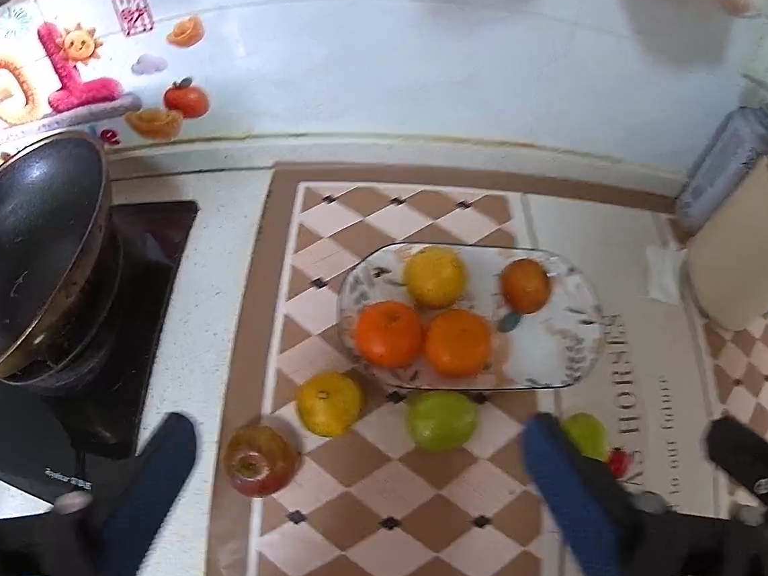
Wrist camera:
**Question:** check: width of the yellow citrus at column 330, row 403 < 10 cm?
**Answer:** Yes

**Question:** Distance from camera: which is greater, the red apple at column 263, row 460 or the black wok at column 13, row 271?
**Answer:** The black wok

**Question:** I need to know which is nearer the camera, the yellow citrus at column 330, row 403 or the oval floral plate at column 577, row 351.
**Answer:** The yellow citrus

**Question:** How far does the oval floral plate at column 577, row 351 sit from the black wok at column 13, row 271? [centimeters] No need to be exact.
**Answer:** 67 cm

